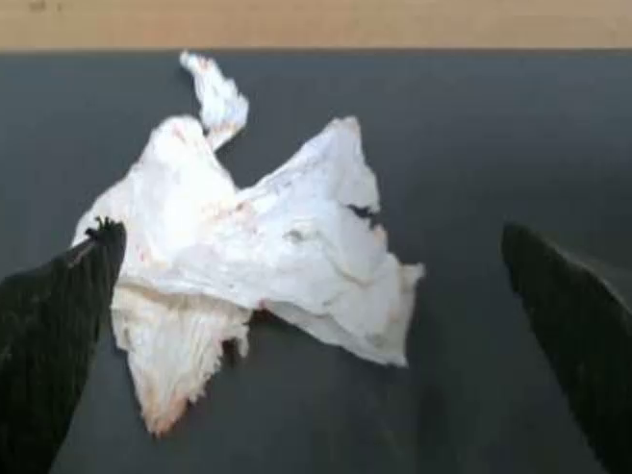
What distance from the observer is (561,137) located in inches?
8.61

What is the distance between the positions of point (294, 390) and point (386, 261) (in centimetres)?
4.5

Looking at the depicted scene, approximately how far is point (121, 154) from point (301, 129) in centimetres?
7.3

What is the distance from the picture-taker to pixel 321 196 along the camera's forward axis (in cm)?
16.3

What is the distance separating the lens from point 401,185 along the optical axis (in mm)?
190

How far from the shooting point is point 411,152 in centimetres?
20.1

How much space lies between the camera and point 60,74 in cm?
19.7

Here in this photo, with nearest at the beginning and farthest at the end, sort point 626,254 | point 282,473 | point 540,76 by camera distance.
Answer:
point 282,473, point 626,254, point 540,76

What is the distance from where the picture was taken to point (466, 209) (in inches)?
7.45

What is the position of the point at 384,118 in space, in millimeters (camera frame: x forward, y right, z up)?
(209, 30, 39)

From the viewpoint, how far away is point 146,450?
128 mm

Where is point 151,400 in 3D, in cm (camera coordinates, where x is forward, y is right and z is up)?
(13.1, -4.7, -3.5)

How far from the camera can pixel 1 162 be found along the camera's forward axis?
0.17 metres

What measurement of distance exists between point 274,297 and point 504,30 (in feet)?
0.61

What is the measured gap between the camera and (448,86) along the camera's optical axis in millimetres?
227

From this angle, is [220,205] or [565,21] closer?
[220,205]

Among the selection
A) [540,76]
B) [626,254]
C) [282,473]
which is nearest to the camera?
[282,473]

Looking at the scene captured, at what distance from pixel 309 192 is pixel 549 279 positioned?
7.8cm

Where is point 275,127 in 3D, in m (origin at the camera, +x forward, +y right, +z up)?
(0.198, -0.017, 0.035)

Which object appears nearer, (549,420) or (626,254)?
(549,420)

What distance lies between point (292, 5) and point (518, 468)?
19.0 cm

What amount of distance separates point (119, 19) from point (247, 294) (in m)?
0.14
